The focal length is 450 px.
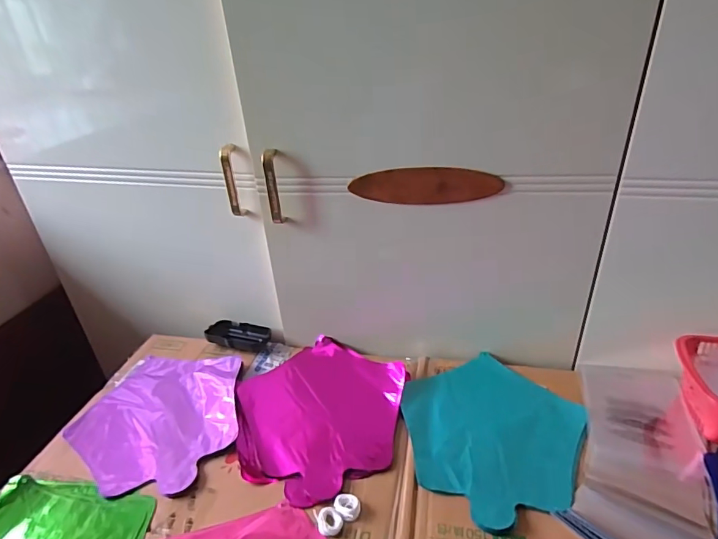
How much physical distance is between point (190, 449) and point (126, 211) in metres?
0.490

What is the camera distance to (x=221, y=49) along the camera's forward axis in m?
0.555

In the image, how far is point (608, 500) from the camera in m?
0.483

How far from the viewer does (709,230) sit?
72.0cm

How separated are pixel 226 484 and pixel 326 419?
145mm

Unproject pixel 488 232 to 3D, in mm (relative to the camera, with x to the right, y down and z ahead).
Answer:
(203, -58, 709)

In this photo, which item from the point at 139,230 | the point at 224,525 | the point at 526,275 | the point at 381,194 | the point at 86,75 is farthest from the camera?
the point at 86,75

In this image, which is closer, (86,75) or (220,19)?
(220,19)

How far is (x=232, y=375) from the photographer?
67.3cm

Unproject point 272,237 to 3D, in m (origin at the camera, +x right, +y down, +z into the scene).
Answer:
(-0.129, -0.048, 0.670)

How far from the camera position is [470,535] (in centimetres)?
46.7

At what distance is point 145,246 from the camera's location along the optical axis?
867mm

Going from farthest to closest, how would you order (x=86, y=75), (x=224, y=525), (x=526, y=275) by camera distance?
(x=86, y=75) > (x=526, y=275) > (x=224, y=525)

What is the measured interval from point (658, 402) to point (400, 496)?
14.99 inches

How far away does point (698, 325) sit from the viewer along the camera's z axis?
76.6cm

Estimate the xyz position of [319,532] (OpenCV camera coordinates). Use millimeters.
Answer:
(-42, 277, 476)

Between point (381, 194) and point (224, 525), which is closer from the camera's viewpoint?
point (224, 525)

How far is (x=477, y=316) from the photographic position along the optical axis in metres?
0.726

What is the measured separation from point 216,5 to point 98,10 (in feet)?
4.506

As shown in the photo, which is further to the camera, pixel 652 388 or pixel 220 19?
pixel 652 388

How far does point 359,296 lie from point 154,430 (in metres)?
0.344

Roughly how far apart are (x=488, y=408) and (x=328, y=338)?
0.275m

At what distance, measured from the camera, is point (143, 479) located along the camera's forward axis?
545 millimetres
